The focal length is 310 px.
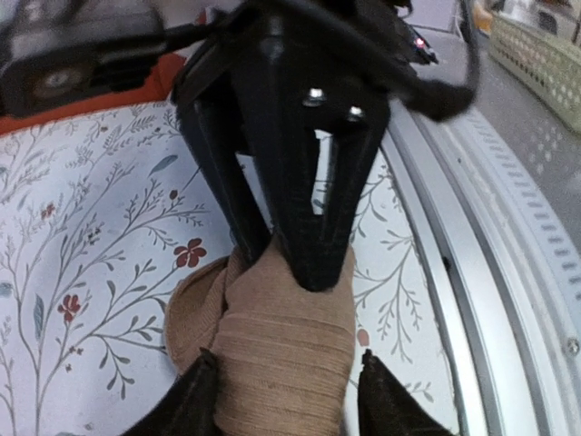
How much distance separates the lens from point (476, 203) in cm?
17.9

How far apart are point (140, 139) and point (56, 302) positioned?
5.74 inches

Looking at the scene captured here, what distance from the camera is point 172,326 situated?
0.115m

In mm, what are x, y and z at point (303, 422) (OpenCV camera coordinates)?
(5, 59, 74)

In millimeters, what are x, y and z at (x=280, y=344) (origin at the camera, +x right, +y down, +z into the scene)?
(-2, 38, 85)

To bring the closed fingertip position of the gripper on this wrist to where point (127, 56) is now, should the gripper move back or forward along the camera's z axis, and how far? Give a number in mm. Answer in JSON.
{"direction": "back", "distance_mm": 25}

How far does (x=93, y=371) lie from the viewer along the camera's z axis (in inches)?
4.27

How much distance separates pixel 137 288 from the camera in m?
0.139

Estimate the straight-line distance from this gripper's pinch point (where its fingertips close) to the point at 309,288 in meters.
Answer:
0.029

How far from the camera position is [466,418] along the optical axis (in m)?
0.096

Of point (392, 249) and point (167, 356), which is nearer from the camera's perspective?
point (167, 356)

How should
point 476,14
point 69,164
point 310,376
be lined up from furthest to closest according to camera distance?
point 476,14
point 69,164
point 310,376

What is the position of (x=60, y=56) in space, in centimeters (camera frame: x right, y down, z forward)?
(-5.5, -3.8, 5.4)

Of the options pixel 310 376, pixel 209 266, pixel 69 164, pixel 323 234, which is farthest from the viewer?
pixel 69 164

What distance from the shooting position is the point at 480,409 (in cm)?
9.8

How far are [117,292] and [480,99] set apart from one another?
1.249 feet

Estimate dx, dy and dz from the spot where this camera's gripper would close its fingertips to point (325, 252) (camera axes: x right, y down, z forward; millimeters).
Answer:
(12, -39, 7)

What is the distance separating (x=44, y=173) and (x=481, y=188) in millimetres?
339

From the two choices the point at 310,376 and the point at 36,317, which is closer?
the point at 310,376

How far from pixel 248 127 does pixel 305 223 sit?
3.4 cm

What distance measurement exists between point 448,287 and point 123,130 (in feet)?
0.885

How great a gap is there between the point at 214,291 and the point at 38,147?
0.255 metres

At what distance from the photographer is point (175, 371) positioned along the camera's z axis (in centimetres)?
11.3

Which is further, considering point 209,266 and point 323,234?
point 209,266

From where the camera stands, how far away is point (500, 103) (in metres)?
0.288

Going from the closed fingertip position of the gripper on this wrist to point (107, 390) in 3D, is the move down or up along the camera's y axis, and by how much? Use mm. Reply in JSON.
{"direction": "down", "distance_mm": 25}

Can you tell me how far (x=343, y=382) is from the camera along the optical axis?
8.5 cm
